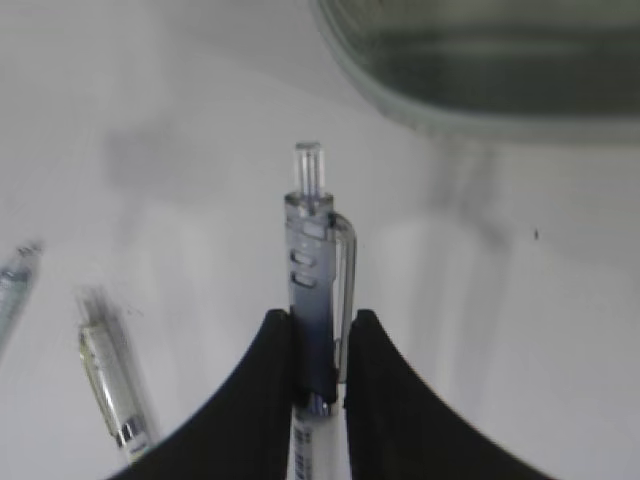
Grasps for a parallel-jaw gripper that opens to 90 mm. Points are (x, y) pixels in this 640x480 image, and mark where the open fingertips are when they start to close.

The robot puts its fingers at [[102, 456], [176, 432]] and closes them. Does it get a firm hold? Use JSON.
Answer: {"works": true}

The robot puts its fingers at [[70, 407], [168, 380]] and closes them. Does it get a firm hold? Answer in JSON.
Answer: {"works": true}

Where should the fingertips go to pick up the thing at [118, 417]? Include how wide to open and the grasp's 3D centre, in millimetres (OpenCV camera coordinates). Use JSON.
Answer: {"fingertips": [[79, 399], [153, 369]], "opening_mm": 37, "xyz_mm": [-88, 70, 212]}

